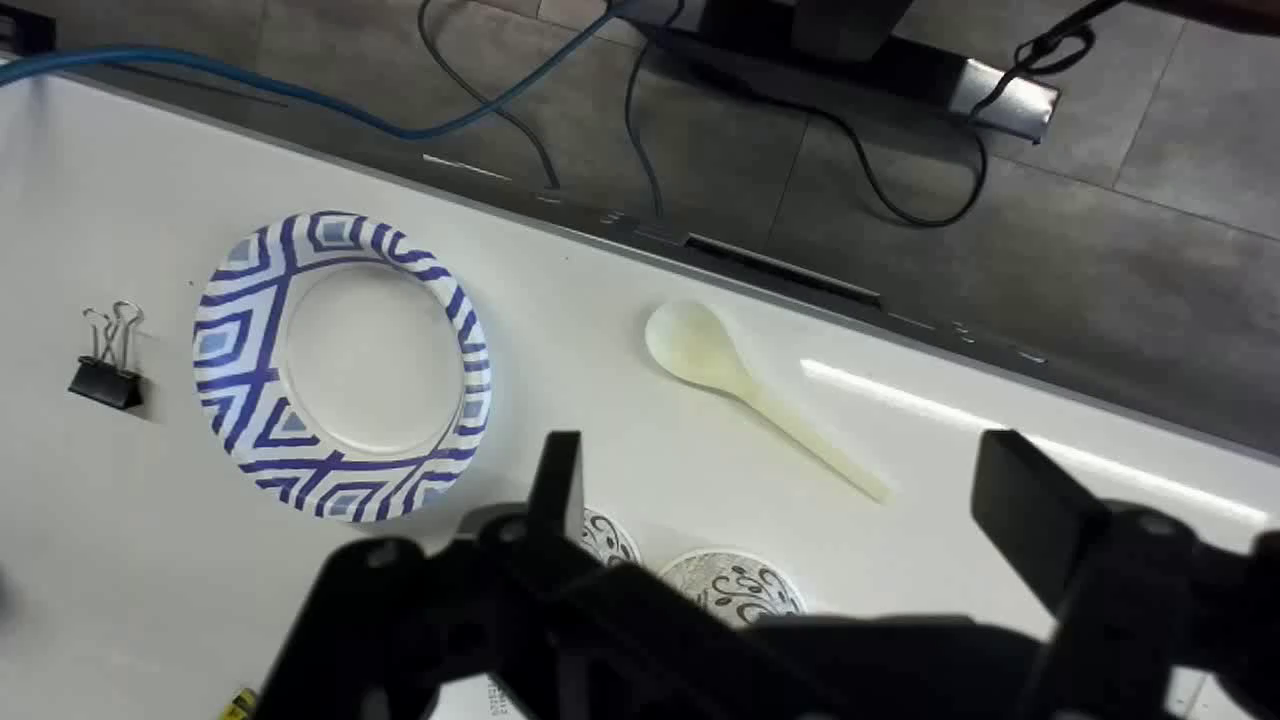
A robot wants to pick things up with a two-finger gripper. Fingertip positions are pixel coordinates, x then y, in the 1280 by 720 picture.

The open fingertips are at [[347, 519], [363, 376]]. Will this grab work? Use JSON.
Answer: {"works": true}

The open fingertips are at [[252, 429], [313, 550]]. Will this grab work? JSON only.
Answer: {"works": false, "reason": "finger_hits_object"}

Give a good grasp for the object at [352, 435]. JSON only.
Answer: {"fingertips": [[375, 383], [432, 512]]}

